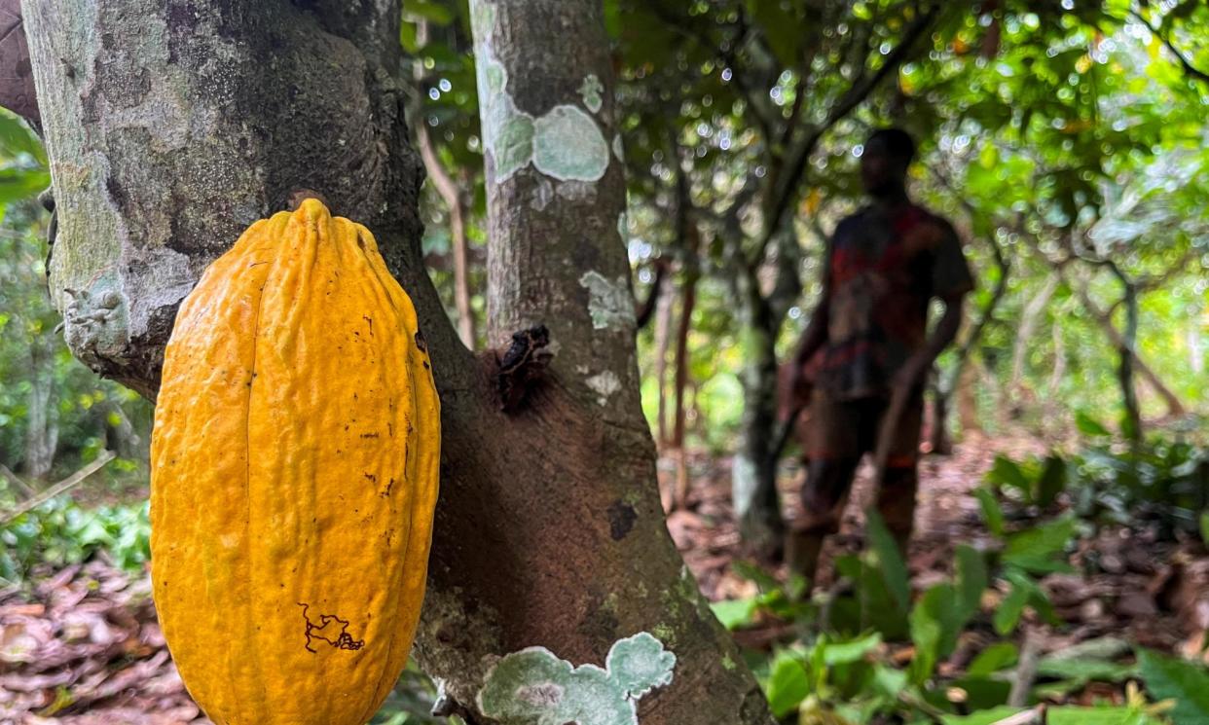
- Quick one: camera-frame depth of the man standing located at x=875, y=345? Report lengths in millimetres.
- Estimated at 3239 millimetres.
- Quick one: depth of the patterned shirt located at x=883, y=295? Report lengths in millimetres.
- Estimated at 3230 millimetres.
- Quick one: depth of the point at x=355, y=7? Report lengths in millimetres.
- Estimated at 1354 millimetres.
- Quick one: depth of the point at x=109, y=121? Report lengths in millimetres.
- Estimated at 1215 millimetres.
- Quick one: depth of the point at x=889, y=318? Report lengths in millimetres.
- Estimated at 3228 millimetres.
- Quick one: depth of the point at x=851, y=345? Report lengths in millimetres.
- Estimated at 3278 millimetres.
